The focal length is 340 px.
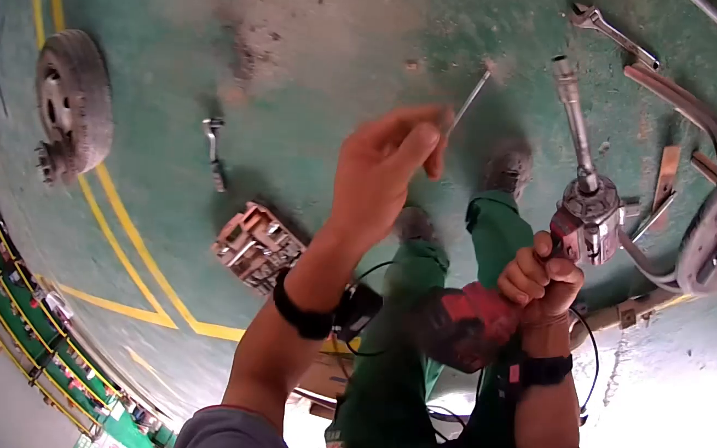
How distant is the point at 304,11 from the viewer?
67.4 cm

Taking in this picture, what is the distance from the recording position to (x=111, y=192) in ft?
4.017

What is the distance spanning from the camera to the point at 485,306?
33.7cm

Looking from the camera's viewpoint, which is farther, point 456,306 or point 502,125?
point 502,125

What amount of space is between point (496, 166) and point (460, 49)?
0.944 ft

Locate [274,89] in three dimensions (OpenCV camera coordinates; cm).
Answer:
(-22.8, -33.9, 80.7)

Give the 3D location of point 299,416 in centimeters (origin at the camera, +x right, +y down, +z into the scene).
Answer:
(-28.7, 85.9, 130.7)

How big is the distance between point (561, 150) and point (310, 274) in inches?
28.09

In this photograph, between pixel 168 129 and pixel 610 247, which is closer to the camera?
pixel 610 247

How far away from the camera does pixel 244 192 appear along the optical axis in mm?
1025

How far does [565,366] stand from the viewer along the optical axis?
0.346m

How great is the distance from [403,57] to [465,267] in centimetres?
64.1

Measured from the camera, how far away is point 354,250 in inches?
11.44

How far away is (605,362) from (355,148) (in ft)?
5.030

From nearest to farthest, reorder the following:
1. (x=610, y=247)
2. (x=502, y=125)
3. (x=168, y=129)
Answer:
(x=610, y=247) < (x=502, y=125) < (x=168, y=129)

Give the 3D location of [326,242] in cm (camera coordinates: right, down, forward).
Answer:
(-2.8, 1.6, 29.0)

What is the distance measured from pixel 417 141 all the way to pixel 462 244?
75.0 cm

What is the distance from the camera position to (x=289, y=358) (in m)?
0.333

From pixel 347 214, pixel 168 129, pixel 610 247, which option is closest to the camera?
pixel 347 214

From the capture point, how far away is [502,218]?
0.633 m

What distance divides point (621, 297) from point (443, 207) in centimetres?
78.5

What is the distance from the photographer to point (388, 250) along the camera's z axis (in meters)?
1.024

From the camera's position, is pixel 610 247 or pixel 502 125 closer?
pixel 610 247
